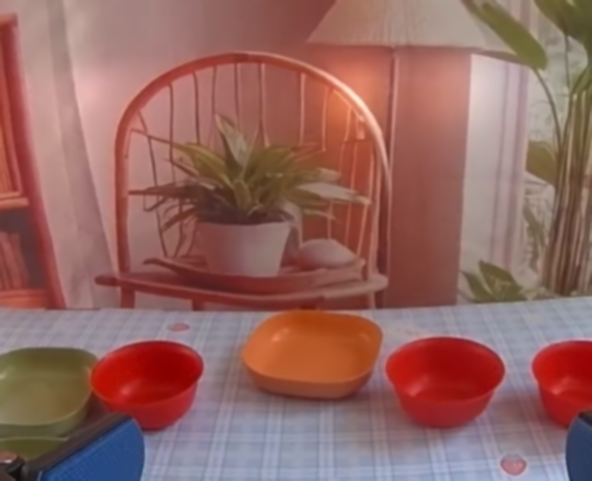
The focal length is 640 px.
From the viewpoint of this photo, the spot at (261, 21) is 85.9cm away.
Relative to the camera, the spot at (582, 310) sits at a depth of 80.4cm.
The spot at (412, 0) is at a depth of 83.3cm.
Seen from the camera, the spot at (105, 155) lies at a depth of 95.1cm.
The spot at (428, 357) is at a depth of 66.4cm.
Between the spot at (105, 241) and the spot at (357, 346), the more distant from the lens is the spot at (105, 241).
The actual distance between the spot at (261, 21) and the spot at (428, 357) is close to 50.2cm.
